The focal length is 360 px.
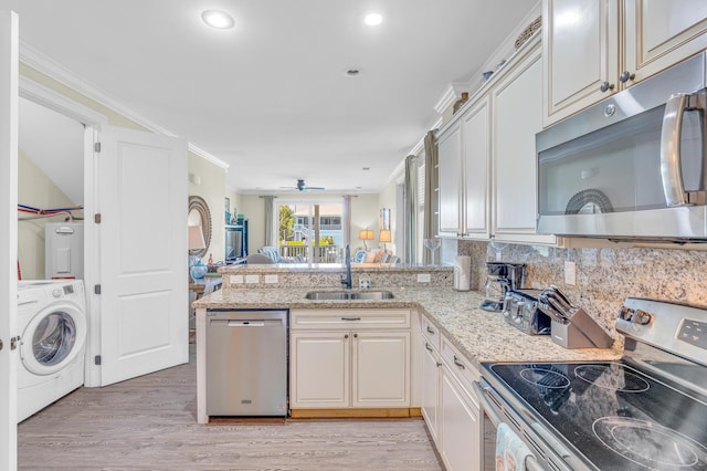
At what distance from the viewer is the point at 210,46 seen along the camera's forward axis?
8.11ft

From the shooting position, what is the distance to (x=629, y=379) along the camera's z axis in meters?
1.20

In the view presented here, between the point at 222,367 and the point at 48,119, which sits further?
the point at 48,119

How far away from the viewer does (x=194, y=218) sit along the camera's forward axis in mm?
5520

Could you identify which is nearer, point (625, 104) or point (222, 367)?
point (625, 104)

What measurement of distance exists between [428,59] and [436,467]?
268cm

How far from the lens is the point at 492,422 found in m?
1.28

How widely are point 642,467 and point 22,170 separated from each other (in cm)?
453

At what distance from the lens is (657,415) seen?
974mm

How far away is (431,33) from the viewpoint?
2.32 m

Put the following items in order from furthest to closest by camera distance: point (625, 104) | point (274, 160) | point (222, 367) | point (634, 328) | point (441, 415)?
point (274, 160)
point (222, 367)
point (441, 415)
point (634, 328)
point (625, 104)

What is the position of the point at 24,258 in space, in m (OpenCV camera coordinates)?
(-2.93, 0.20, 3.23)

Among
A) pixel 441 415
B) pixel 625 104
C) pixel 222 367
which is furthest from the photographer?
pixel 222 367

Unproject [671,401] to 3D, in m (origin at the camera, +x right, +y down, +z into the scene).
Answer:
(0.92, 0.48, 1.05)

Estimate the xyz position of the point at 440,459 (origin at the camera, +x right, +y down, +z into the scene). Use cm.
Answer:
(50, 130, 211)

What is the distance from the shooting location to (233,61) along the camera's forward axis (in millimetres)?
2680

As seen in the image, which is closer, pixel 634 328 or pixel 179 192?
pixel 634 328

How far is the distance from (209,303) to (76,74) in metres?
2.16

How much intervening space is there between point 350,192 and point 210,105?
7.14m

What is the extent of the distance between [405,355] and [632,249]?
5.00 feet

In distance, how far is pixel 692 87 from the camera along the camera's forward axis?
0.78 meters

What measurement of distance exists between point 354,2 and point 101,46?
178cm

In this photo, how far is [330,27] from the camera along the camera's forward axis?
2254 mm
